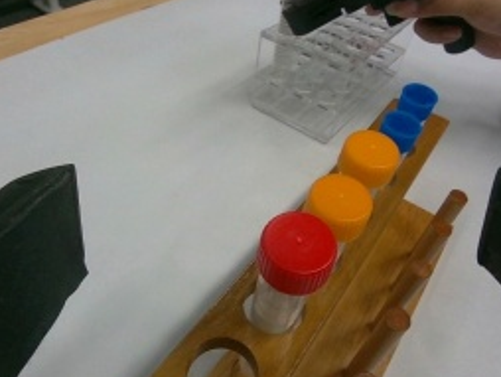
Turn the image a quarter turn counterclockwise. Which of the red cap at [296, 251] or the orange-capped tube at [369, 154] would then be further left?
the orange-capped tube
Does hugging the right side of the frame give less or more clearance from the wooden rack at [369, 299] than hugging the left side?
less
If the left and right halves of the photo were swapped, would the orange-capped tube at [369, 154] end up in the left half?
yes
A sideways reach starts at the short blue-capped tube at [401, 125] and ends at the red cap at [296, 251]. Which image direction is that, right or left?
left
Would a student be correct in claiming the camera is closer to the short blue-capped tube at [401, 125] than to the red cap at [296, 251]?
no
